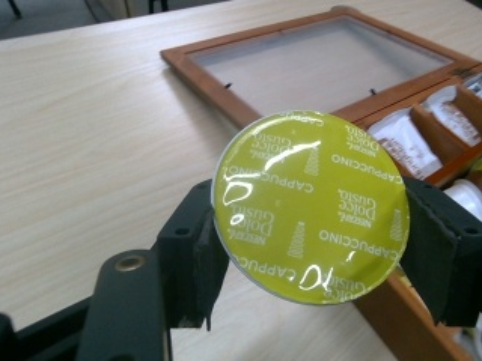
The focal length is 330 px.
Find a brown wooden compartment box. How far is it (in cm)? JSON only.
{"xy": [392, 309], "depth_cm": 17.4}
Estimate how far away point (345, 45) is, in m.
0.385
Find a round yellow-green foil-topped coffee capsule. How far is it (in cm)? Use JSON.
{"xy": [309, 193], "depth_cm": 8.9}
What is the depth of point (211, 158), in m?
0.265
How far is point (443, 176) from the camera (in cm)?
21.9
